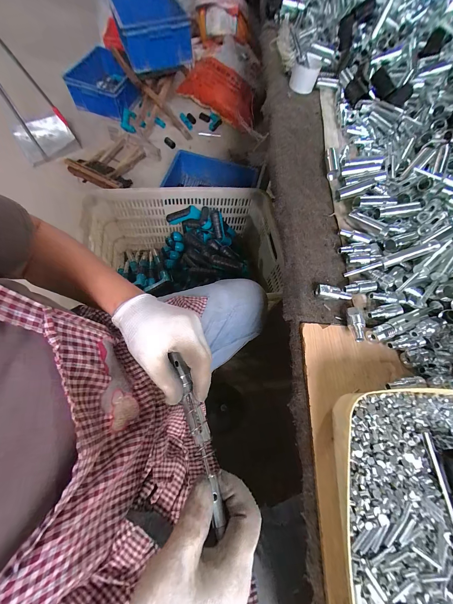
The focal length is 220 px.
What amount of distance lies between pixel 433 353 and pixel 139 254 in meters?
0.978

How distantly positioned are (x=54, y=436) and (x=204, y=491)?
0.419ft

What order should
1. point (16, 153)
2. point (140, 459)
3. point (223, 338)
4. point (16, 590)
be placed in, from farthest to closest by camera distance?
point (16, 153)
point (223, 338)
point (140, 459)
point (16, 590)

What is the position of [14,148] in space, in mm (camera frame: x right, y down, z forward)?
(-1046, -759, 1099)

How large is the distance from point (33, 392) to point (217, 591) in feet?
0.624

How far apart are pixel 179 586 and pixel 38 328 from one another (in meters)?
0.209

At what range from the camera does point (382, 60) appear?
0.608m

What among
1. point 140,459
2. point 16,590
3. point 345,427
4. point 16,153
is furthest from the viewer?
point 16,153

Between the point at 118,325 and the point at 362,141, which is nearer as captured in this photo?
the point at 118,325

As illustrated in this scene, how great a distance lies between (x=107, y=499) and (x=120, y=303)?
0.627 feet

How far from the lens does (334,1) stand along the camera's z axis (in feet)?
2.126

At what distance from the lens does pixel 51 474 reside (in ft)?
0.544

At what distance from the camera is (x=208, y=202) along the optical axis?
80.2cm

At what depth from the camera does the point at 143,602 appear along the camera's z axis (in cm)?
14.7

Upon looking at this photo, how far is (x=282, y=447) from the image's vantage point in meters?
0.775

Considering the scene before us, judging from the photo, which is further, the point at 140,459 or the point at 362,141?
the point at 362,141

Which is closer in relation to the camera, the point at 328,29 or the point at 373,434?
the point at 373,434

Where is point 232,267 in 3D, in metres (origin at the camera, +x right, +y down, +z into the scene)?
(0.019, -0.103, 0.662)

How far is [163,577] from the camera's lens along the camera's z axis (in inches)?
5.94

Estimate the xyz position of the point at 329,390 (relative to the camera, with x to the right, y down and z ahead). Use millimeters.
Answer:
(135, 116, 292)

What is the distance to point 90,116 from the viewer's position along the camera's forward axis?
1224mm

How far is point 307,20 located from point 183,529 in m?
1.200

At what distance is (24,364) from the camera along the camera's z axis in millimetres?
167
